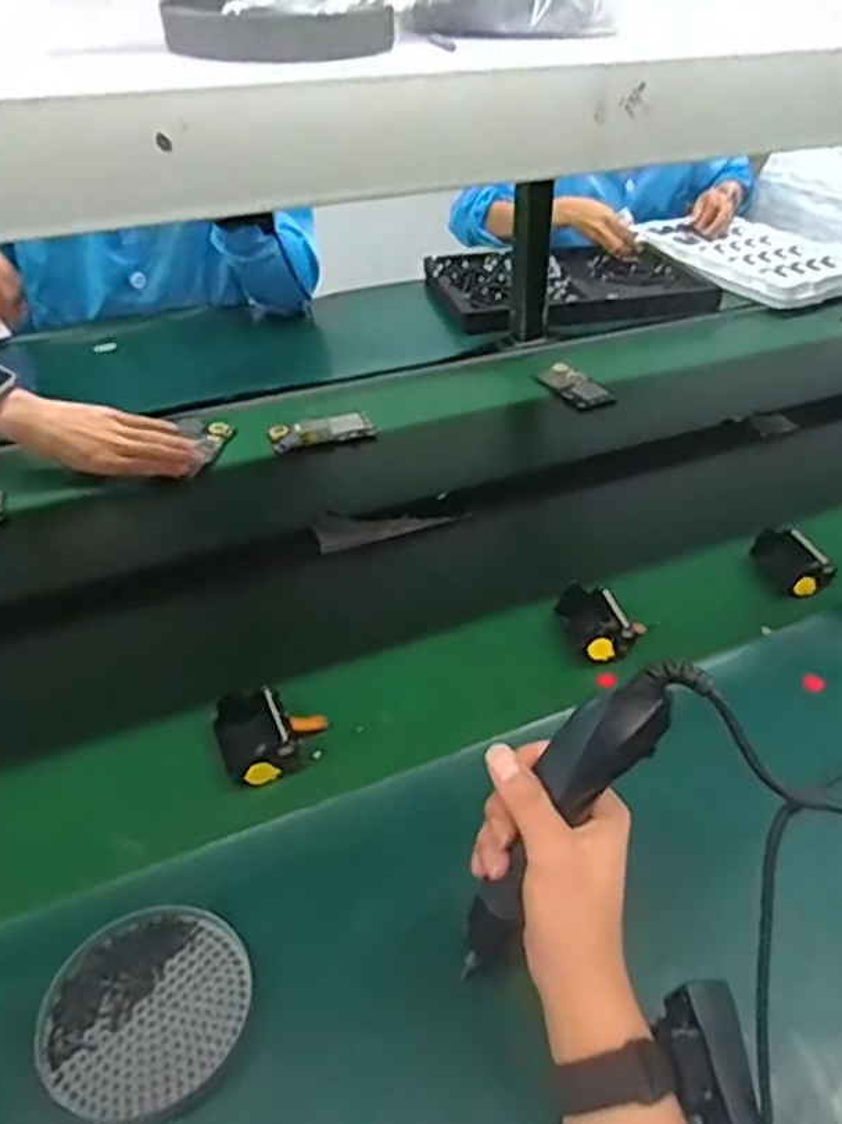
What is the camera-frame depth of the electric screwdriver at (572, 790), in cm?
47.1
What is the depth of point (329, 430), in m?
1.038
